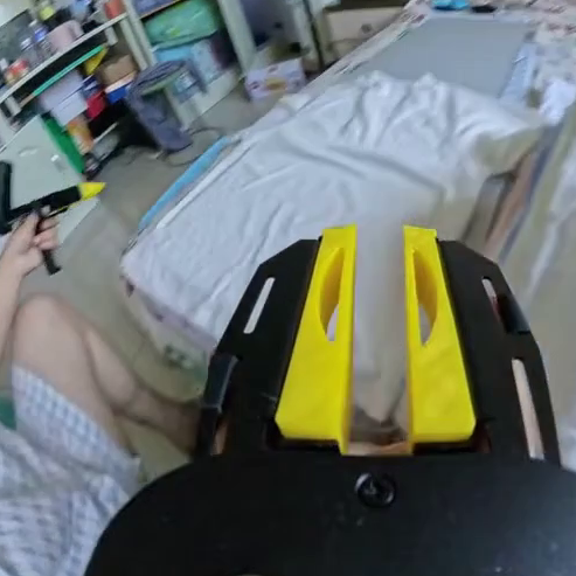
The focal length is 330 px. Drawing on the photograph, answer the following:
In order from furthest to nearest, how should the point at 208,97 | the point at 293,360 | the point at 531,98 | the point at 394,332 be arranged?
1. the point at 208,97
2. the point at 531,98
3. the point at 394,332
4. the point at 293,360

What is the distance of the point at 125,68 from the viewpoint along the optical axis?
198.8 centimetres

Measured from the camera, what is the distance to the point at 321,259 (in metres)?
0.103

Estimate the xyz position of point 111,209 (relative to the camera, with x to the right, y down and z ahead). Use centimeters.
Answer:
(-123.8, -48.3, 214.7)

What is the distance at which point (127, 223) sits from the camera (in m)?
1.961

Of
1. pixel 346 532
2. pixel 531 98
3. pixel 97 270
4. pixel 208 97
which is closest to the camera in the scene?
pixel 346 532

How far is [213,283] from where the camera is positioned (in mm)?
547

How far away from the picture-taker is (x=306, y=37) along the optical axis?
205.6 centimetres

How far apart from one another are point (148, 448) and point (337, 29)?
247.9cm

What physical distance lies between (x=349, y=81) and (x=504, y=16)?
1046mm

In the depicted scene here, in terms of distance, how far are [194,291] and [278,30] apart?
329.6cm

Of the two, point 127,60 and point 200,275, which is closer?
point 200,275

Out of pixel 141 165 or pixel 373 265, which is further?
pixel 141 165

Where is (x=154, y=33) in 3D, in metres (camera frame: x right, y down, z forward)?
(-1.142, -1.798, 1.991)

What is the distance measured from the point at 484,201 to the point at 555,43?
1.046m

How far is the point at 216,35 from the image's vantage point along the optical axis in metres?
2.326

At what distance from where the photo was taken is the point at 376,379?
0.365 metres

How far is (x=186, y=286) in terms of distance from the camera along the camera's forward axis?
22.35 inches

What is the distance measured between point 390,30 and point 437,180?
1.199m

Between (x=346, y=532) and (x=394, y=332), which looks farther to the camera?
(x=394, y=332)

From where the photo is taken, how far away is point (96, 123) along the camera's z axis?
230.2cm

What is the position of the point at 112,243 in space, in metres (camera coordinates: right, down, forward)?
(-1.069, -0.229, 1.908)

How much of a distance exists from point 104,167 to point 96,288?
4.786 ft
